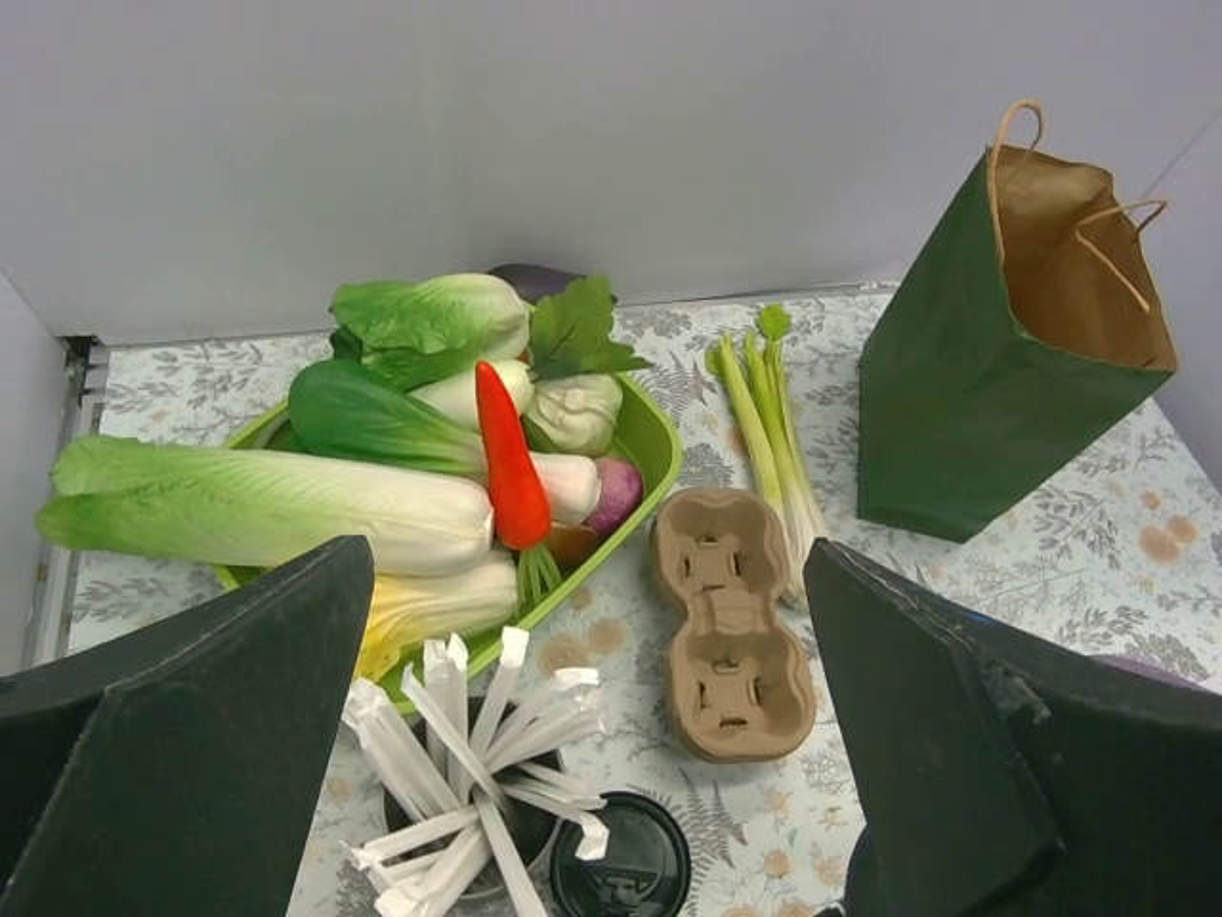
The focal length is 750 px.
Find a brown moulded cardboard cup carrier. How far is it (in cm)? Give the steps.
Position in the image: (739, 686)
Endpoints: (720, 490), (748, 761)
Size in pixels = √((748 - 720)² + (761 - 490)²) = 272 px
Real size ≈ 21.4 cm
Depth = focal length × real size / size in pixels = 750 × 21.4 / 272 = 59.0 cm
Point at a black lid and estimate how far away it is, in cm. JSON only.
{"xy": [642, 877], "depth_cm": 50.3}
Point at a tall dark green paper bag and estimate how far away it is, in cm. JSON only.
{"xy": [1020, 339], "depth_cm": 49.4}
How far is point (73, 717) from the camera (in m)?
0.07
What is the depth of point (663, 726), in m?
0.60
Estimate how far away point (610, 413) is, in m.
0.63
